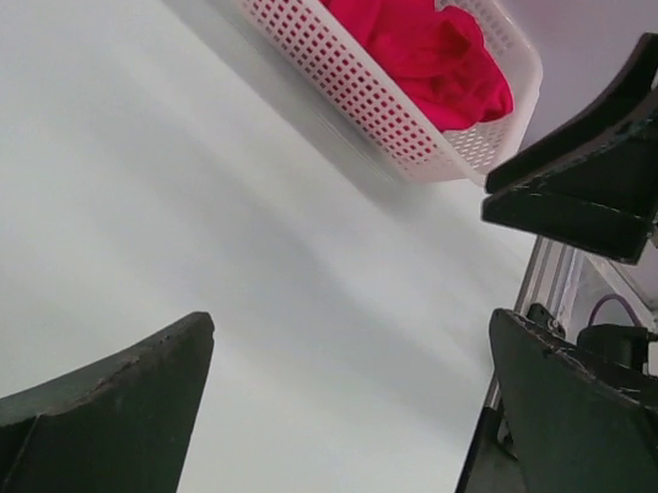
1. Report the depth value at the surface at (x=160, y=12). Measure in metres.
roughly 0.450 m
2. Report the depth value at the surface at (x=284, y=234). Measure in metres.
roughly 0.451 m
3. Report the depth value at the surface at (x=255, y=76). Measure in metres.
roughly 0.485 m
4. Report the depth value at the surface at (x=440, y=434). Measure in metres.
roughly 0.481 m
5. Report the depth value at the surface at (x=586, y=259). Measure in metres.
roughly 0.723 m
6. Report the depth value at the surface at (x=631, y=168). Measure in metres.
roughly 0.225 m
